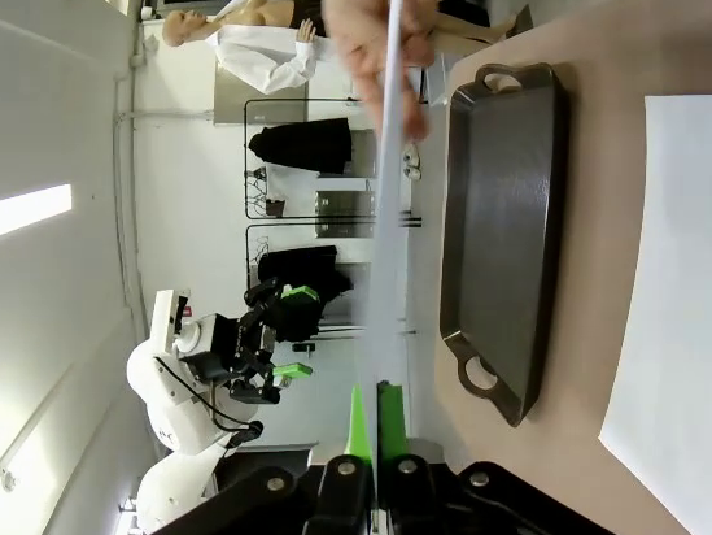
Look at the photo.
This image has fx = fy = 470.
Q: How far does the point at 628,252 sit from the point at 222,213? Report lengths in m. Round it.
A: Estimated: 4.24 m.
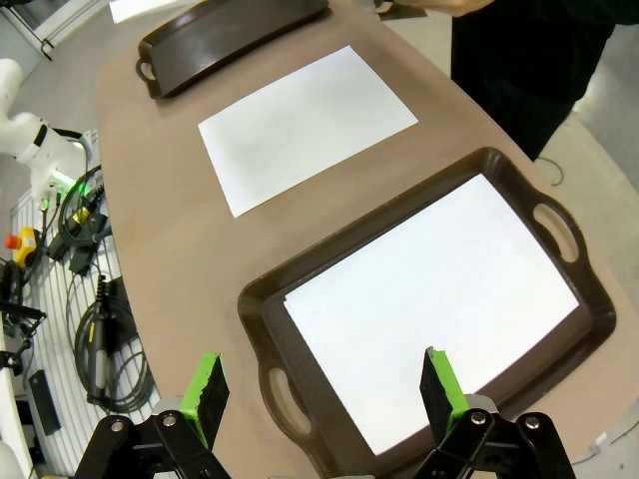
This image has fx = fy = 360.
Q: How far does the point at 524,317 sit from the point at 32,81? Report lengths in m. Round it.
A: Estimated: 4.72 m.
